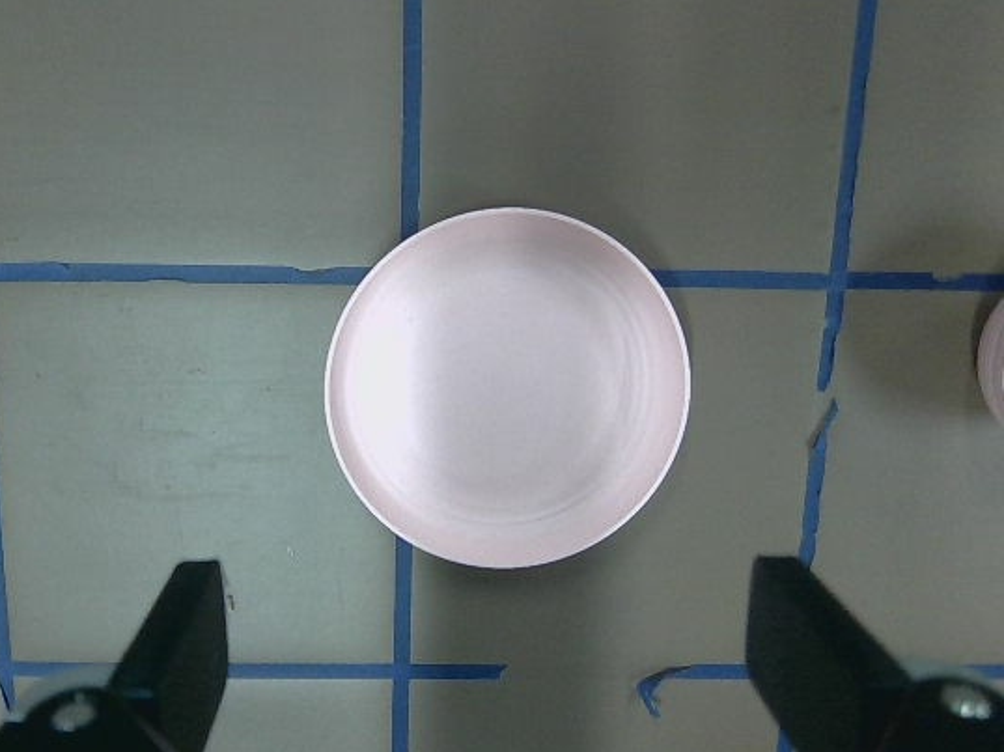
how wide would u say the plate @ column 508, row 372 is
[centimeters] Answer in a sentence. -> That'd be about 19.6 cm.
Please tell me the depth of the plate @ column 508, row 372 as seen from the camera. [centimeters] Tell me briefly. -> About 49.0 cm.
